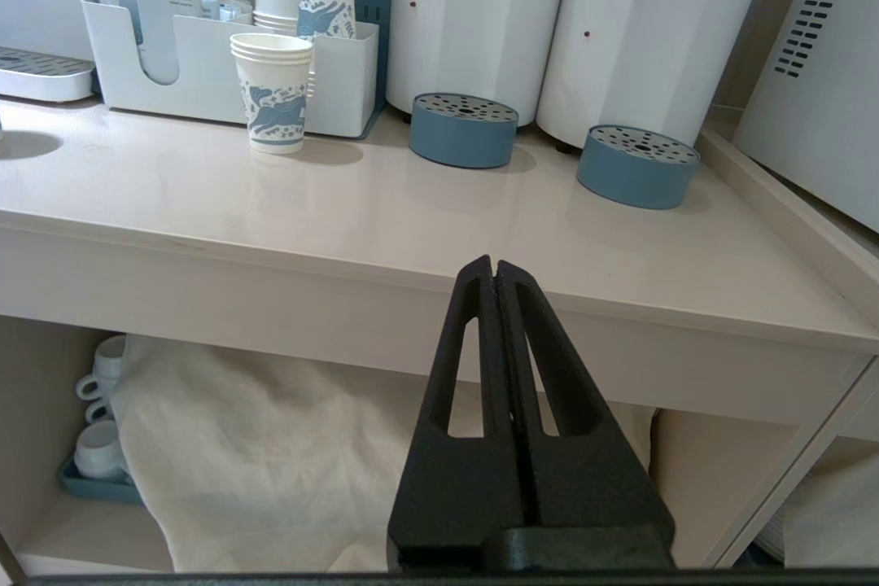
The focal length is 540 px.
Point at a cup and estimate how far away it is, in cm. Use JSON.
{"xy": [272, 55], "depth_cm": 47.2}
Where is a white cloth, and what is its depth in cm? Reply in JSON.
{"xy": [264, 434], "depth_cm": 65.8}
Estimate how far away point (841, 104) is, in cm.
58.6
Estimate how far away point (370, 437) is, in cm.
63.8
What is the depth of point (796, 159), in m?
0.65
